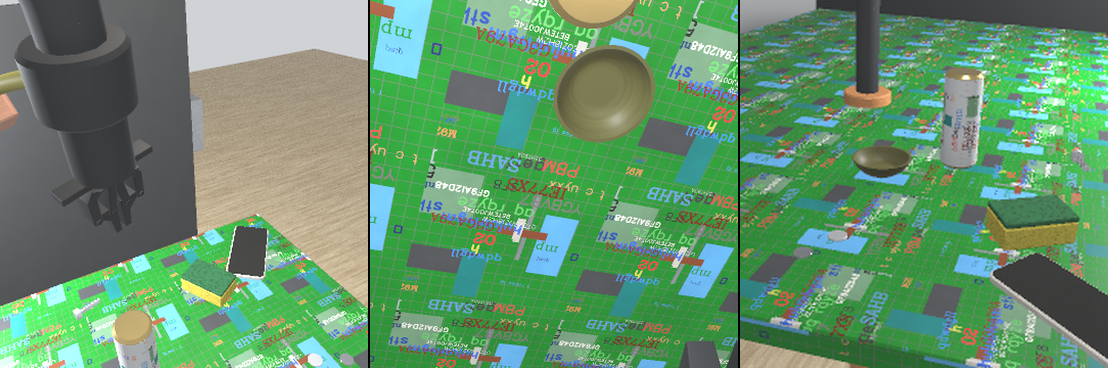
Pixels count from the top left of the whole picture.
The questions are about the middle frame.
Prompt: Straight-line distance, gripper fingertips to the bowl at <604, 93>? Tell me briefly.
Response: I estimate 34cm.

